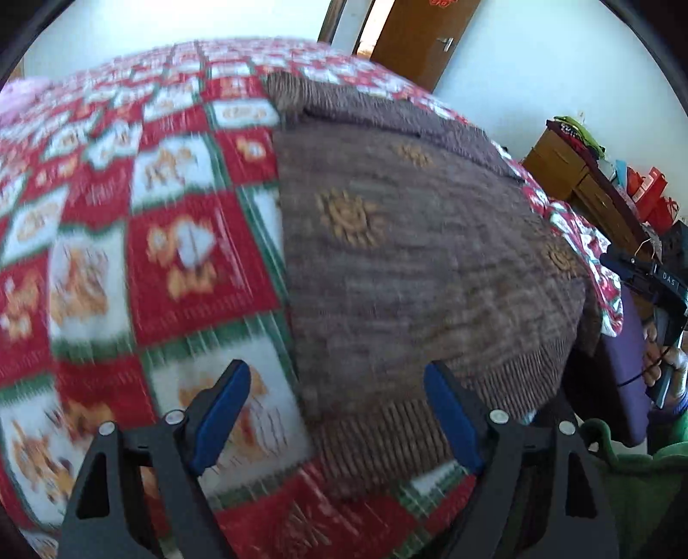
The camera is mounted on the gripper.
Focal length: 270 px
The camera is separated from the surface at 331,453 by 106 mm.
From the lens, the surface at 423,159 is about 268 mm away.
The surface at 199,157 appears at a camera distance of 175 mm.
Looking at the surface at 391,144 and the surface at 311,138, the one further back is the surface at 391,144.
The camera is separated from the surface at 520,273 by 213 mm.
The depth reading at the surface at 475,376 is 145 mm.
